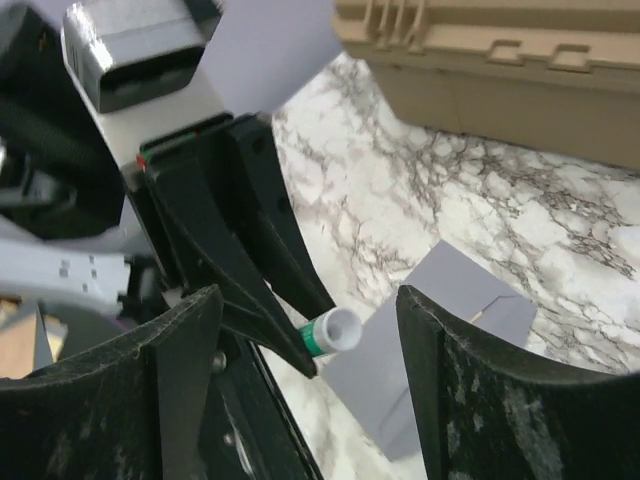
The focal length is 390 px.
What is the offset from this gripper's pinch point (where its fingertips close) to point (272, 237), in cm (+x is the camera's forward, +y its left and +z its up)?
(4.8, 1.9, 2.2)

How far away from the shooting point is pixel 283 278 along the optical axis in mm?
205

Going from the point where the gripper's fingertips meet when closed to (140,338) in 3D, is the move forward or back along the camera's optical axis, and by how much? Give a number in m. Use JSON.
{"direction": "back", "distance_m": 0.055}

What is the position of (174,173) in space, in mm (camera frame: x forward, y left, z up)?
(164, 62, 29)

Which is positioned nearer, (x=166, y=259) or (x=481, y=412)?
(x=481, y=412)

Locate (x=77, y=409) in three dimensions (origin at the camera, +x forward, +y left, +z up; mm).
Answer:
(62, 39, -27)

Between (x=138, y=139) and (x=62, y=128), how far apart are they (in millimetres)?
66

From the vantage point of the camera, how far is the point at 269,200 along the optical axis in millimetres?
195

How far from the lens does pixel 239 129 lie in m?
0.184

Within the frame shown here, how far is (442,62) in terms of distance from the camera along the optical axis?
1.203 ft

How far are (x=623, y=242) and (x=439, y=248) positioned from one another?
181 mm

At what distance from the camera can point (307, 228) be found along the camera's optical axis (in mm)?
571

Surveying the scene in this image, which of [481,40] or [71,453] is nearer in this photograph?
[71,453]

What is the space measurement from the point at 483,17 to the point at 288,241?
0.891 feet

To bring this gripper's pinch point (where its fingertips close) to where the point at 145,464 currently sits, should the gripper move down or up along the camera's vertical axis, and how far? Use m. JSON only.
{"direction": "down", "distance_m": 0.029}

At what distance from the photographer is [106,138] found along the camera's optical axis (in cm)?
16.4

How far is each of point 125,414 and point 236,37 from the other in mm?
666

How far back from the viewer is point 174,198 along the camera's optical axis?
166mm

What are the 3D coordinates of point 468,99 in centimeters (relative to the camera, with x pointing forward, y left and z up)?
(42.7, -15.9, 15.7)

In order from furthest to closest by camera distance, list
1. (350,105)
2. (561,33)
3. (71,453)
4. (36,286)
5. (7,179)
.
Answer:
(350,105) > (36,286) > (561,33) > (7,179) > (71,453)

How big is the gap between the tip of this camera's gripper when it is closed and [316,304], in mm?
52

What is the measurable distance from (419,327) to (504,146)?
1.468 ft

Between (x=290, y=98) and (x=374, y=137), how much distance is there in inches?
8.12

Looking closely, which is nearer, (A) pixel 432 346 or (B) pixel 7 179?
(A) pixel 432 346

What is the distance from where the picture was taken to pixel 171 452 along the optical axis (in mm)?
97

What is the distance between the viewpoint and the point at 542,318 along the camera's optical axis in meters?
0.394

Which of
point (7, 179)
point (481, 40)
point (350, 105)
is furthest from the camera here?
point (350, 105)
